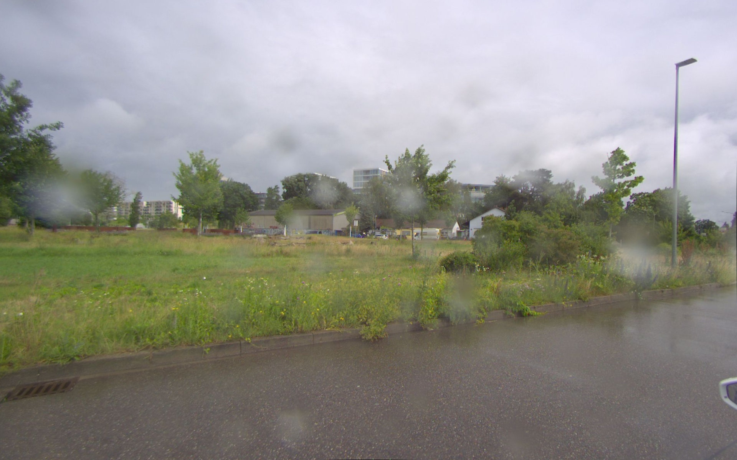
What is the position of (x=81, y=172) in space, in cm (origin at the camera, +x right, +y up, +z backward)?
(-3377, 672, -4401)

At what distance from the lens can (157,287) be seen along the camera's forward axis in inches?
298

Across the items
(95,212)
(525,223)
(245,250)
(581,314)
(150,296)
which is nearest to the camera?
(150,296)

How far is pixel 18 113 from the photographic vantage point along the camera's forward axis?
888 inches

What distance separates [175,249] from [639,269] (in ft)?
59.4

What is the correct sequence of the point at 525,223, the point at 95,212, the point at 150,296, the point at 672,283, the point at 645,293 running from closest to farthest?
the point at 150,296, the point at 645,293, the point at 672,283, the point at 525,223, the point at 95,212

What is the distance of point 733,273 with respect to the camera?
16596mm

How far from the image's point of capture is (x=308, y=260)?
15282mm

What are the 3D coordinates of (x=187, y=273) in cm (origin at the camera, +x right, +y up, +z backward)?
(-529, -113, -1086)

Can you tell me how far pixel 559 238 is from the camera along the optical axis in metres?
13.3

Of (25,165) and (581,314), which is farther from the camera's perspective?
(25,165)

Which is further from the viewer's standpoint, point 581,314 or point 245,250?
point 245,250

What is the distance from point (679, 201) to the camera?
6628cm

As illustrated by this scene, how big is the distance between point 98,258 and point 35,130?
1590cm

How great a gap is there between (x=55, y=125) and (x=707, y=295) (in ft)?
112

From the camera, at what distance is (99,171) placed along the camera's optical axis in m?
45.7

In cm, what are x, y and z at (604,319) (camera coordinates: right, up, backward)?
(605, -218, -982)

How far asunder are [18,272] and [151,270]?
2.91m

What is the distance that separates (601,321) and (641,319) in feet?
5.34

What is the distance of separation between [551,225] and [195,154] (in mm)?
25539

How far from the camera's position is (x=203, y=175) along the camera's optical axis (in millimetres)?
29708

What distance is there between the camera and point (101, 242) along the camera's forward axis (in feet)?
55.2

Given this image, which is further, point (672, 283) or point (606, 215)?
point (606, 215)
